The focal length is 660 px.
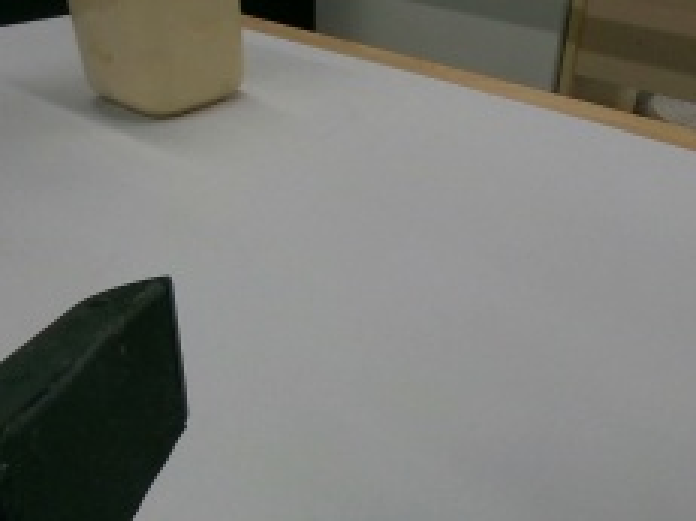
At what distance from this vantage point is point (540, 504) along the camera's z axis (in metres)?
0.18

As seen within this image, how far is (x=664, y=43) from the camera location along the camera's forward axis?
4.347 ft

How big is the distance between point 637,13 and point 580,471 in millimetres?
1402

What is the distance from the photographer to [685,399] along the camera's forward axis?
0.21 m

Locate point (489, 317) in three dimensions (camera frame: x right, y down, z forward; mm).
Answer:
(55, 22, 251)

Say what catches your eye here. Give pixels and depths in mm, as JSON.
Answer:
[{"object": "cup", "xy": [152, 4], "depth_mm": 383}]

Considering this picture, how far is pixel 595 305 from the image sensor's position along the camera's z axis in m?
0.26

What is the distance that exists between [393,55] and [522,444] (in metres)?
0.46

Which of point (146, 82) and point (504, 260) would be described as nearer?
point (504, 260)

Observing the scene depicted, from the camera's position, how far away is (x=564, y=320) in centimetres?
24.8

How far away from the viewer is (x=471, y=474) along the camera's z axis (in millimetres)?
189

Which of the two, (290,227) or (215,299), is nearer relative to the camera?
(215,299)

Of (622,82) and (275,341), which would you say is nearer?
(275,341)

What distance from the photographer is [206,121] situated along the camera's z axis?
1.383ft

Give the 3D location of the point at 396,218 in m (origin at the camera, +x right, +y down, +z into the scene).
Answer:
(0.024, -0.020, 0.316)

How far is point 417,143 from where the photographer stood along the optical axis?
393 mm

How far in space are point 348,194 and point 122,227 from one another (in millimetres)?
108
